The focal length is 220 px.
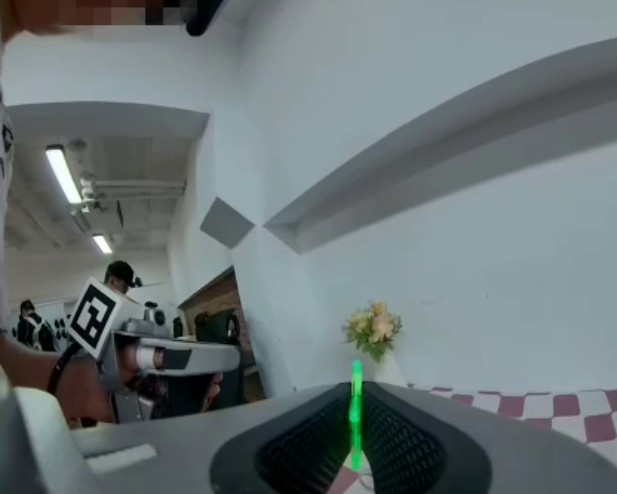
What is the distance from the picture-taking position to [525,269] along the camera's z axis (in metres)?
0.36

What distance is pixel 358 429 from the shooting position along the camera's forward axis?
8.4 cm

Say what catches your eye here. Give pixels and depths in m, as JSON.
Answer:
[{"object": "stick", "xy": [355, 420], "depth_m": 0.086}]

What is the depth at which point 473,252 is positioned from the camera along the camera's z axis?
0.47 meters

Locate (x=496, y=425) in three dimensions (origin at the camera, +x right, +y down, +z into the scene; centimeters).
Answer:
(5.8, 5.7, 4.2)

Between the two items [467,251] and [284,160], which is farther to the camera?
[284,160]

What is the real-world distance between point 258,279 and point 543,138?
1.11 meters

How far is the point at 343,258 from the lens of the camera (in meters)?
0.85

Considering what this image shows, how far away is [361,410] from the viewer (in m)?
0.09

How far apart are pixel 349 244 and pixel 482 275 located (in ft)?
1.56

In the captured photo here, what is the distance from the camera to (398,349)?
2.167 ft

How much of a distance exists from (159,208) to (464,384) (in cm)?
496.9

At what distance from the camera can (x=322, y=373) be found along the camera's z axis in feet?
3.15

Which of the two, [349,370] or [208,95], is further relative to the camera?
[208,95]

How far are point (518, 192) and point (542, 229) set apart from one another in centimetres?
10.4

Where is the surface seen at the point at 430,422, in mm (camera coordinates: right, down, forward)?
(39, 60, 55)

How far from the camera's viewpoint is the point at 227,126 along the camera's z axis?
3.508 ft

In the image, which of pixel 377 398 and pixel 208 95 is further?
pixel 208 95
